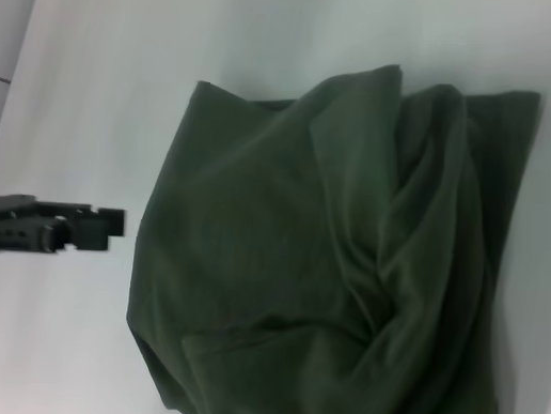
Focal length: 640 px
Operator: How far back from the lens is point <422, 168> (millimeters)?
Robot: Approximately 290 mm
Operator: Given point <127, 401> and point <335, 372>, return the one farther from the camera.
Robot: Point <127, 401>
Operator: How long would a straight line from point <335, 372> to point <127, 401> be (millimeters)?
Robot: Approximately 251 mm
Operator: Quick check: how far is point <98, 325> from point <473, 36> (millimeters)?
Robot: Approximately 375 mm
Operator: Find the distance between point <469, 8> and the camera. I need it in millimeters.
Robot: Approximately 356 mm
Operator: Say the depth of point <255, 119>. I need it in millimeters.
Robot: Approximately 424 mm
